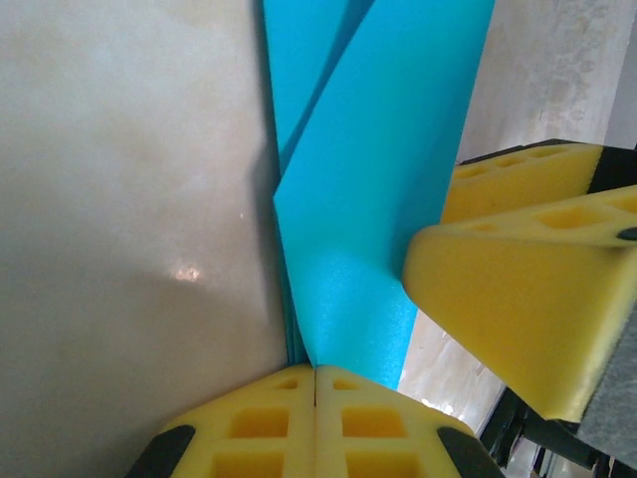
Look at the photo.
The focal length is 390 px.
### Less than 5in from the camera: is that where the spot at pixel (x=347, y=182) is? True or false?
True.

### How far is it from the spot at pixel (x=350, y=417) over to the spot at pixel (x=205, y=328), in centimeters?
3.1cm.

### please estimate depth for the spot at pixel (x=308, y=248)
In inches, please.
3.1in.

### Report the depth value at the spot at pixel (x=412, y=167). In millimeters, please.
86mm.

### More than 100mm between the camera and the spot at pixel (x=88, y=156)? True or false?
False.

